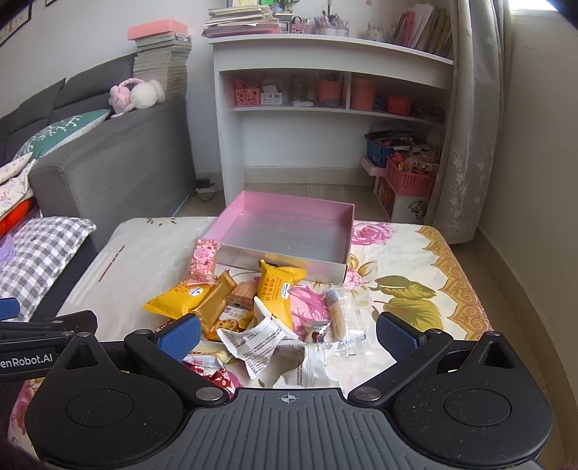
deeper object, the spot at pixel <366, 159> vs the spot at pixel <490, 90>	spot at pixel <366, 159>
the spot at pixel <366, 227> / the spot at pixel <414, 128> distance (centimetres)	85.9
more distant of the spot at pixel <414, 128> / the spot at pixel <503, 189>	spot at pixel <414, 128>
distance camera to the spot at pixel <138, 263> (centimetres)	46.9
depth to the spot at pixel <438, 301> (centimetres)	40.2
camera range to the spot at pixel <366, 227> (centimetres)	56.3
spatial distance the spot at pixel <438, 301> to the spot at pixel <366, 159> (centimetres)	101.9
